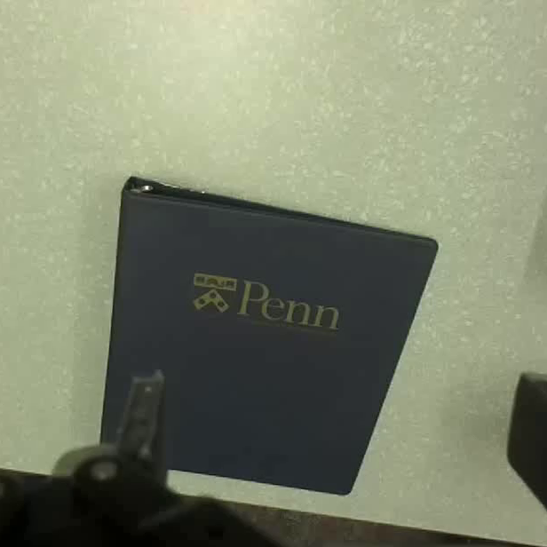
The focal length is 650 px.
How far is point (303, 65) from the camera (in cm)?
48.0
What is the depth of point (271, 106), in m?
0.499
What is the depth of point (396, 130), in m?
0.493
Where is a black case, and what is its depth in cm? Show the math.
Pixel: (277, 383)
Endpoints: (113, 314), (393, 372)
Size in the image = √((393 - 113)² + (372 - 314)²) = 286 px
Physical size ≈ 26.1 cm
Depth = focal length × physical size / size in the image = 650 × 26.1 / 286 = 59.3 cm
